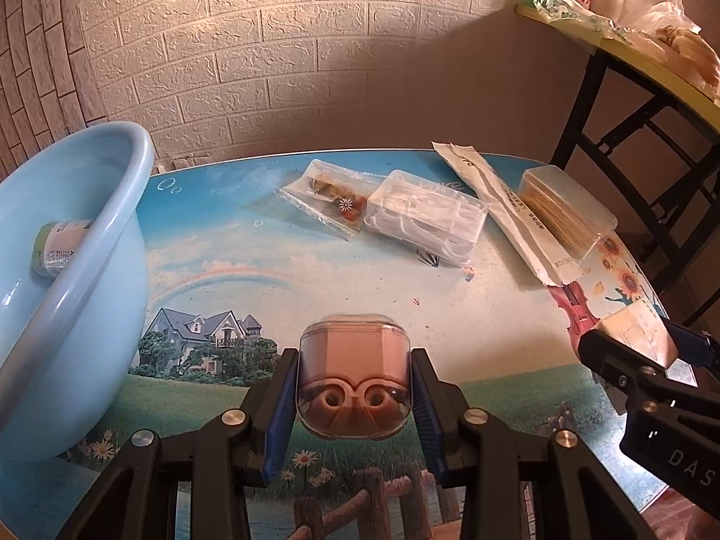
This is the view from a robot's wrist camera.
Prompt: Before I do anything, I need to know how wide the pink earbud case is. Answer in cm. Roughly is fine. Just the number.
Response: 4

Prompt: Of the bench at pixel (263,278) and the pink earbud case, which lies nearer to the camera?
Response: pink earbud case

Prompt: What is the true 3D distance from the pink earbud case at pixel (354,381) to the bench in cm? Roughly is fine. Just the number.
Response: 11

